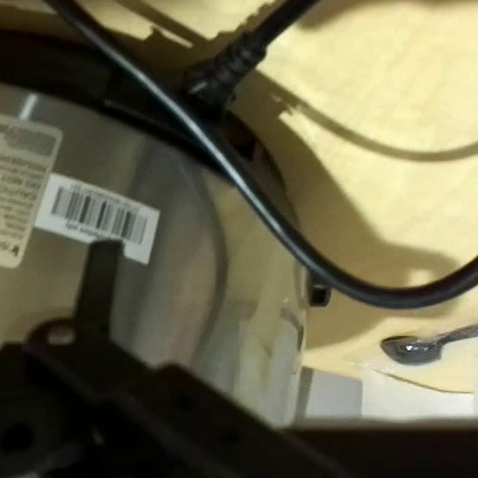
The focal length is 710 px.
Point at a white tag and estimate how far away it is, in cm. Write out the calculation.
Position in the image: (88, 215)
Edges: (43, 198), (154, 236)
Apparent size = sqrt((154 - 43)^2 + (236 - 198)^2) = 117 px
Real size: about 4.0 cm
Distance from the camera = focal length * real size / apparent size = 710 * 4.0 / 117 = 24.3 cm
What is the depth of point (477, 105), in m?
0.275
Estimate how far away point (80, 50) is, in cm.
27.8
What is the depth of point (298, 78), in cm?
28.4
